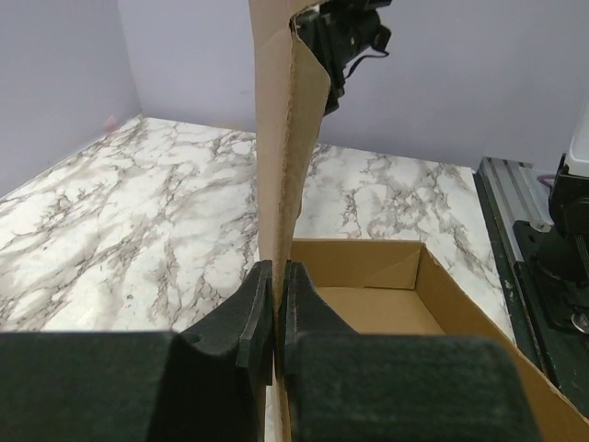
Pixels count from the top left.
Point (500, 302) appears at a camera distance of 421 mm.
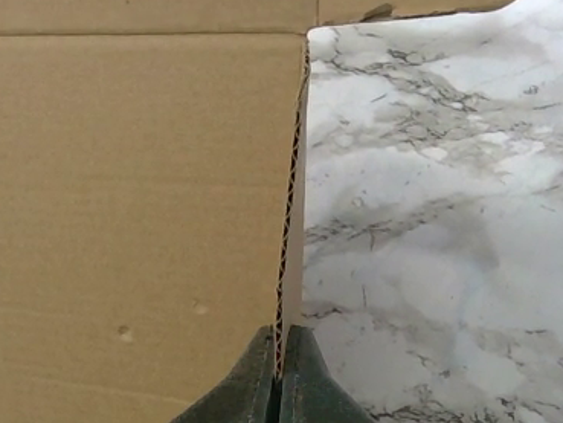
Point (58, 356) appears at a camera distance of 172 mm.
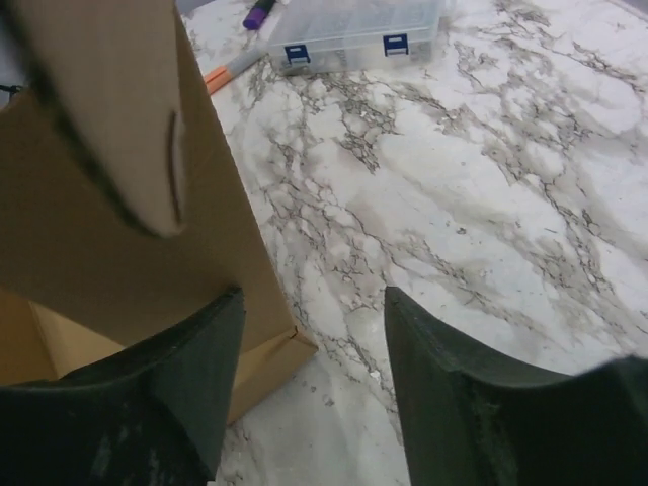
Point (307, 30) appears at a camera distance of 475 mm.
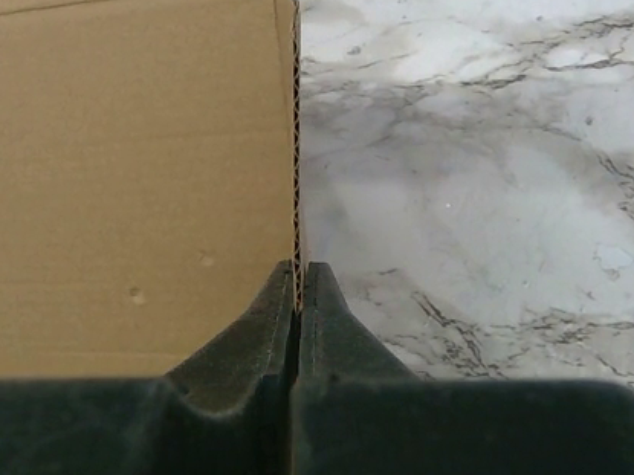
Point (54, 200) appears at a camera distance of 190 mm.
